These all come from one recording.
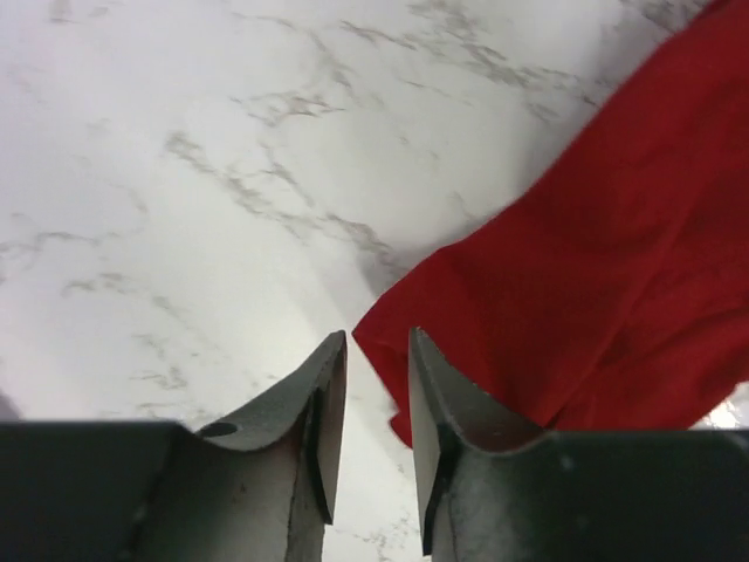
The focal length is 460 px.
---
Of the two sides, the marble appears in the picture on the left.
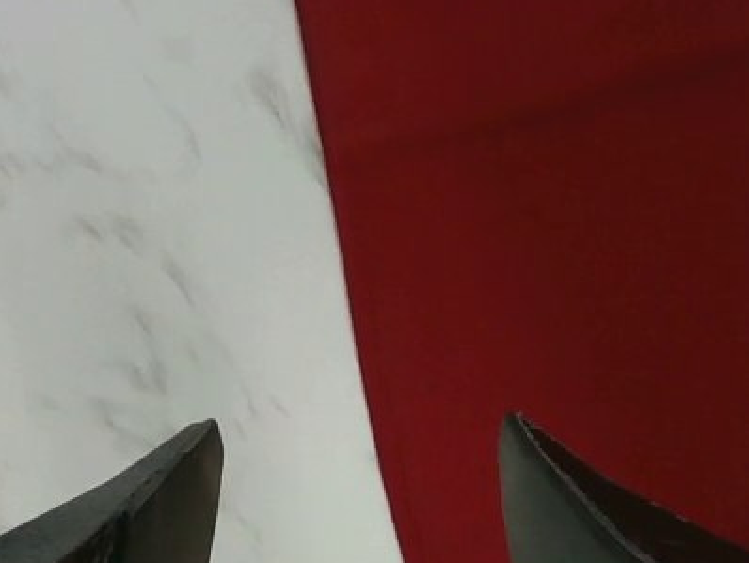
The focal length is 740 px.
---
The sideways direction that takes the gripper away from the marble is right.
